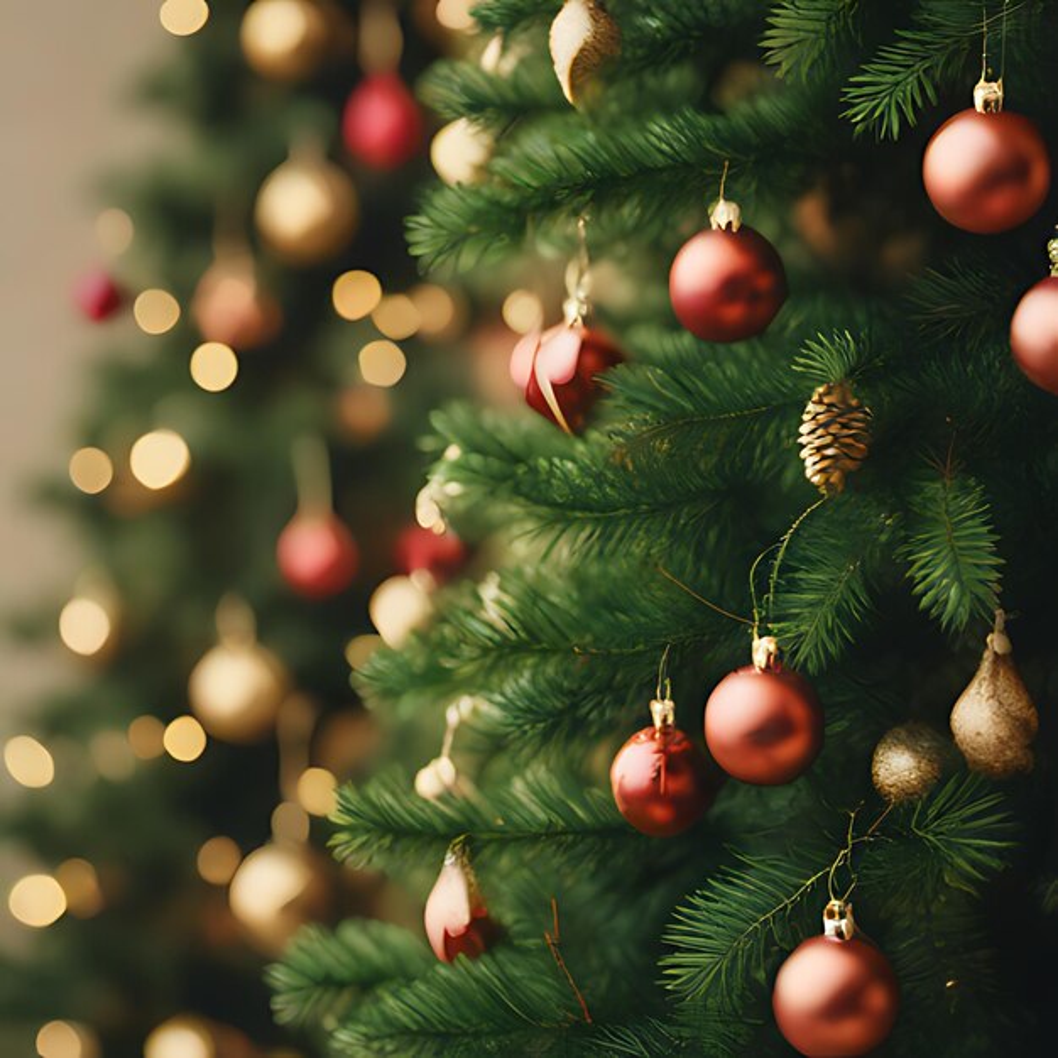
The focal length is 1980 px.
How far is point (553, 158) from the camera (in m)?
1.07
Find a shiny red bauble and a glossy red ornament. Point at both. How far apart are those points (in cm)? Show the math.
Shiny red bauble: at (986, 171), depth: about 96.4 cm
Glossy red ornament: at (764, 722), depth: about 99.2 cm
Offset across the image: about 29.0 cm
Depth offset = 99.2 - 96.4 = 2.8 cm
Distance = sqrt(offset across the image^2 + depth offset^2) = sqrt(29.0^2 + 2.8^2) = 29.1 cm
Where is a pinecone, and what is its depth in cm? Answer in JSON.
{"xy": [834, 436], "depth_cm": 98.3}
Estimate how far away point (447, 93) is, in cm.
116.4
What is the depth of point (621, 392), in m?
1.08
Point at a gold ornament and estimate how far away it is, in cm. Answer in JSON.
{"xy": [996, 712], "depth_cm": 99.2}
